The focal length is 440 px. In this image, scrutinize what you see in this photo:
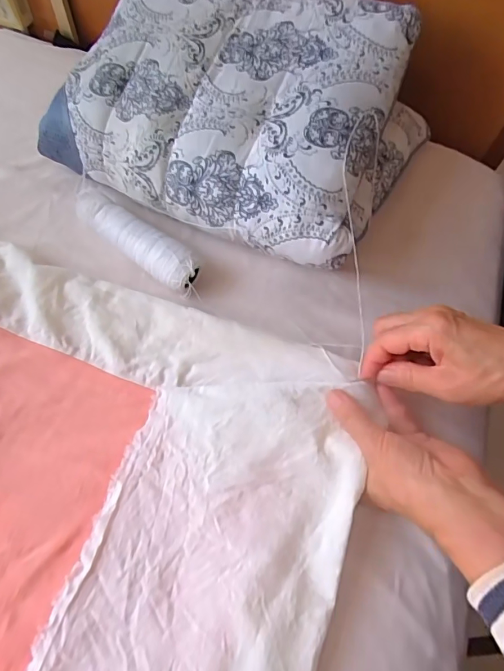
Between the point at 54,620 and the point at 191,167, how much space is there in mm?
350

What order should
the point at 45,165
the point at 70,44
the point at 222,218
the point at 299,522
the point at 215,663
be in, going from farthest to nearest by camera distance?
the point at 70,44 > the point at 45,165 > the point at 222,218 > the point at 299,522 > the point at 215,663

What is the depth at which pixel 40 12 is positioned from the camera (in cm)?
55.2

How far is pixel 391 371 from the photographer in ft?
1.186

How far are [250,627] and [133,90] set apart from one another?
44.6 centimetres

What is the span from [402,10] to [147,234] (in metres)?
0.321

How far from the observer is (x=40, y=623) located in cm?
31.6

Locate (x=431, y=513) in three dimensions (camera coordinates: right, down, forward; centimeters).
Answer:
(10.5, 10.2, 30.8)

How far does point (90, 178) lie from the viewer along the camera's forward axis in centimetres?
44.0

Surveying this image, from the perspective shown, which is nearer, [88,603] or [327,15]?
[88,603]

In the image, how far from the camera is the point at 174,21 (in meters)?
0.407

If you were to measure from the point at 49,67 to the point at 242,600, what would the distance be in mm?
660

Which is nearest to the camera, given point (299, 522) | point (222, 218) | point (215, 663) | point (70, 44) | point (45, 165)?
point (215, 663)

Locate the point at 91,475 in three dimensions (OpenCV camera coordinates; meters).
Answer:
(-0.125, 0.104, 0.352)

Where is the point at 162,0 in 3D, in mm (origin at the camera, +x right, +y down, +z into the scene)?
(-96, -368, 418)

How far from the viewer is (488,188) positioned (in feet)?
1.725

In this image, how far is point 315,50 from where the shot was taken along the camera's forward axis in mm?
381

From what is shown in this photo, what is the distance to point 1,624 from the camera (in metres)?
0.315

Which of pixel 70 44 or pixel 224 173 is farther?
pixel 70 44

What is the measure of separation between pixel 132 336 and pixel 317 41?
326 millimetres

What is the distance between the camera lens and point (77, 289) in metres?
0.404

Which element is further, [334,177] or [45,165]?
[45,165]

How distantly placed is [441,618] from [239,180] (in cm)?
34.9
